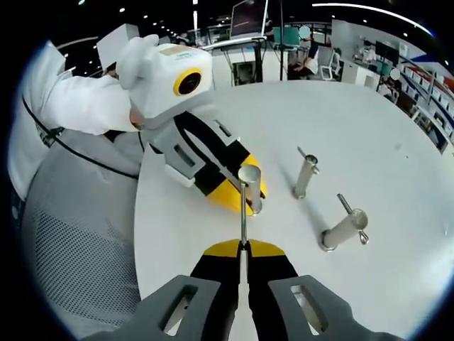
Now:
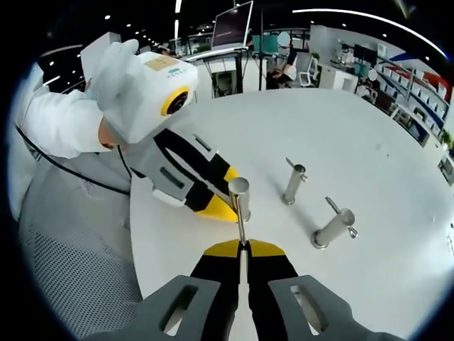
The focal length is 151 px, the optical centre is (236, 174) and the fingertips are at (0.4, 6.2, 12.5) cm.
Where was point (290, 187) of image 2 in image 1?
[301, 179]
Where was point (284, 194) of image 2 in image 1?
[294, 186]
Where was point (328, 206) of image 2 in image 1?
[339, 204]
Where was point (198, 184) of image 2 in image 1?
[211, 166]
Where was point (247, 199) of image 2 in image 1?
[258, 189]
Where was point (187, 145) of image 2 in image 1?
[206, 129]
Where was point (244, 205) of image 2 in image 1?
[255, 195]
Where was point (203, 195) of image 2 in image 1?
[214, 178]
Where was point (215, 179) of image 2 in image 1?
[229, 163]
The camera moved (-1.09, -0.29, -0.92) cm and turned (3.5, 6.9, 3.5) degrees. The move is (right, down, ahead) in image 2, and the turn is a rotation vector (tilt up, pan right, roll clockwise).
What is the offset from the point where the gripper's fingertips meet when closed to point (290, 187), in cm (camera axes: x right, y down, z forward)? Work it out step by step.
Match in image 1: (301, 179)
Lens distortion: small
Corrected for the turn = (301, 179) rotated by (-3.5, -6.9, -3.5) degrees = (281, 185)
Shift in x = 281 - 290 = -9 px, too small to triangulate
Depth ≈ 17.1 cm
Right of the camera ≈ 6.4 cm
Down from the camera ≈ 1.5 cm
Offset = (right, down, depth) - fingertips = (6.4, 1.5, 17.1) - (0.4, 6.2, 12.5) = (6.0, -4.7, 4.6) cm
Between the fingers? no
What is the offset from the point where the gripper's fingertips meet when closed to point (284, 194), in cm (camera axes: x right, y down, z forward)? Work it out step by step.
Match in image 1: (294, 186)
Lens distortion: small
Corrected for the turn = (294, 186) rotated by (-3.5, -6.9, -3.5) degrees = (275, 192)
Shift in x = 275 - 284 = -9 px, too small to triangulate
Depth ≈ 19.7 cm
Right of the camera ≈ 6.5 cm
Down from the camera ≈ 2.7 cm
Offset = (right, down, depth) - fingertips = (6.5, 2.7, 19.7) - (0.4, 6.2, 12.5) = (6.1, -3.5, 7.2) cm
Between the fingers? no
